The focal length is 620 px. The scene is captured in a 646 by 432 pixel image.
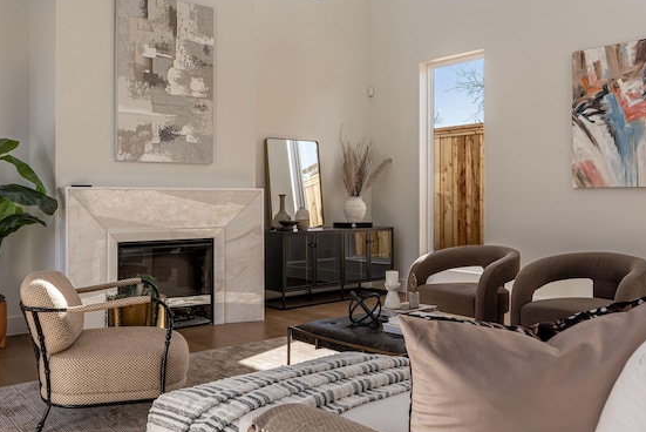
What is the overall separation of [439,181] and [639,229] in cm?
262

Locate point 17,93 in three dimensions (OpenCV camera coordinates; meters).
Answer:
(-2.47, -0.99, 5.00)

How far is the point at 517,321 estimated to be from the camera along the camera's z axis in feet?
14.3

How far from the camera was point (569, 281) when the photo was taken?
221 inches

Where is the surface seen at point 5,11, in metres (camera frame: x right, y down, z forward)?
(-2.54, -1.63, 4.93)

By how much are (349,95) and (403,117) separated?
714mm

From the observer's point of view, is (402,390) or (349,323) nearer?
(402,390)

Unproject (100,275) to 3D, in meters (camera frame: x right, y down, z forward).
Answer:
(-1.70, 0.45, 4.76)

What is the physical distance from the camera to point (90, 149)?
4815 mm

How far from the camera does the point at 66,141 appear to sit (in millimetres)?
4692

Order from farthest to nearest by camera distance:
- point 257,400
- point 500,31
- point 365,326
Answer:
point 500,31
point 365,326
point 257,400

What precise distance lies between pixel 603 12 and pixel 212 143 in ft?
11.6

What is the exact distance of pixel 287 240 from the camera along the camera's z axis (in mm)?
6141

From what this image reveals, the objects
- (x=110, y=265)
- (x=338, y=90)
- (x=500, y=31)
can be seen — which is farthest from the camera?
(x=338, y=90)

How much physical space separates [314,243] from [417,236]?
4.34 feet

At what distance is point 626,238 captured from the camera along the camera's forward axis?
5269 mm

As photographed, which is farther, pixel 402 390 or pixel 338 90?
pixel 338 90

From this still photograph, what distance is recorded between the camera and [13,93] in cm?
499

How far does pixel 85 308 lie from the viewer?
2.88 meters

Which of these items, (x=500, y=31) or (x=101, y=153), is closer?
(x=101, y=153)

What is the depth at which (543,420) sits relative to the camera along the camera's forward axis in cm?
112

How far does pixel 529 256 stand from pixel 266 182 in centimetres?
272

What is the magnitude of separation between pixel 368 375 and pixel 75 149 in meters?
3.42
